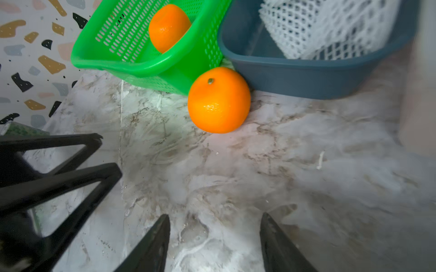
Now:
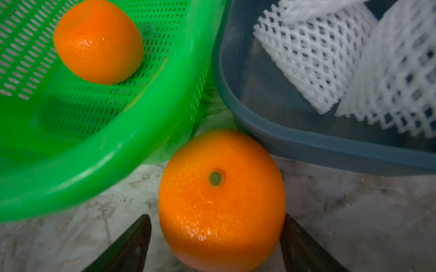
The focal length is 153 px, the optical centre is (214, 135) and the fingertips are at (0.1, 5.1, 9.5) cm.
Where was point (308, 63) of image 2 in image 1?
[285, 31]
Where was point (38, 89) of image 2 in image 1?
[138, 58]
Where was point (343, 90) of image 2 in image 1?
[306, 47]
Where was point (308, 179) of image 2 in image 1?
[275, 105]
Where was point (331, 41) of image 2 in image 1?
[302, 15]
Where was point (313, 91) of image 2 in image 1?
[287, 50]
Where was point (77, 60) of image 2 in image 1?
[158, 39]
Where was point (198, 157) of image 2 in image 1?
[206, 76]
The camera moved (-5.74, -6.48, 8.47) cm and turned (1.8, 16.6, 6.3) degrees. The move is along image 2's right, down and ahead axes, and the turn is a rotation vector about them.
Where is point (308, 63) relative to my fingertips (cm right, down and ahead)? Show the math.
Same point in image 1: (285, 31)
Lens distortion: small
Without the rotation = (285, 31) rotated by (-1.8, -16.6, -6.3) degrees = (225, 41)
Parallax in x = 225 - 308 = -83 px
Pixels from centre = 225 - 214 = 11 px
Depth = (focal length * move right - pixels from centre * move ahead) / parallax = (153 * (-5.74) - 11 * 8.47) / (-83) = (-878.22 - 93.17) / (-83) = -971.39 / (-83) = 11.7 cm
Right of the camera ~ 7.2 cm
Down from the camera ~ -5.1 cm
From the fingertips = (right, down, depth) - fingertips = (7.2, -5.1, 11.7) - (0.1, 5.1, 9.5) = (7.1, -10.2, 2.2) cm
Between the fingers? no
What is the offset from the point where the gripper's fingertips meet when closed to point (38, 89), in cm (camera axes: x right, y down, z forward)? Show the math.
Same point in image 1: (138, 58)
Lens distortion: small, but non-square pixels can throw off triangulation
Depth ~ 18.2 cm
Right of the camera ~ -21.0 cm
Down from the camera ~ -5.1 cm
From the fingertips = (right, down, depth) - fingertips = (-21.0, -5.1, 18.2) - (0.1, 5.1, 9.5) = (-21.1, -10.2, 8.7) cm
Between the fingers? no
